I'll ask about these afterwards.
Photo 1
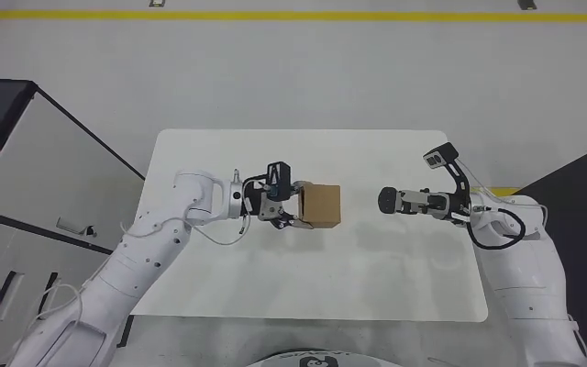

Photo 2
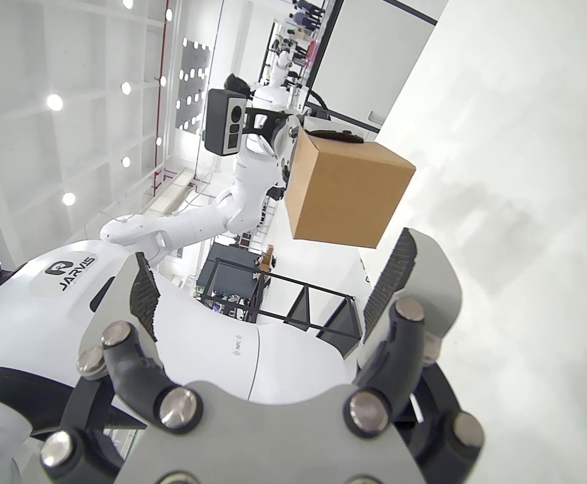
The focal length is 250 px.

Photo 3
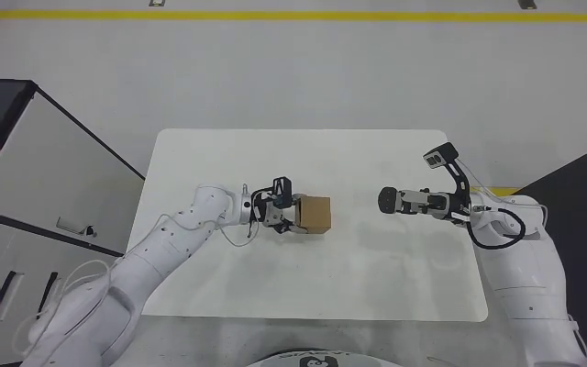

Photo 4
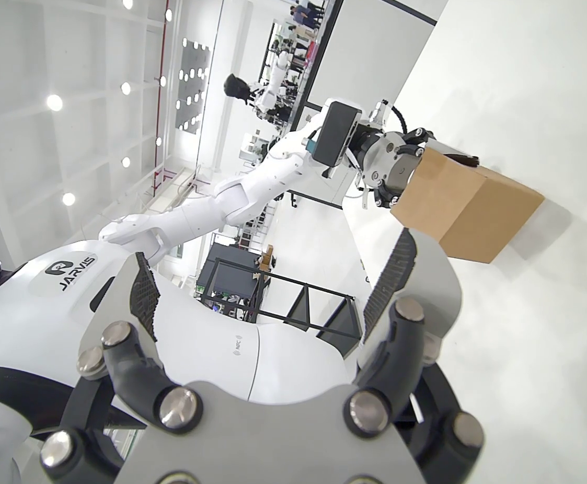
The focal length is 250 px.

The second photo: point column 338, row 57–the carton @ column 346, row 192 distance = 83.3 cm
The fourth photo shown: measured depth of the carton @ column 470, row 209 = 21.8 cm
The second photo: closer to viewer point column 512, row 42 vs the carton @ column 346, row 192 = the carton @ column 346, row 192
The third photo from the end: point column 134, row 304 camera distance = 8.9 cm
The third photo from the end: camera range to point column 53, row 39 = 299.5 cm
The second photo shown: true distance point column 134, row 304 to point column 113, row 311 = 0.7 cm
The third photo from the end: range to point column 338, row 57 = 79.8 cm
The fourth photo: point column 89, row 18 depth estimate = 339.8 cm
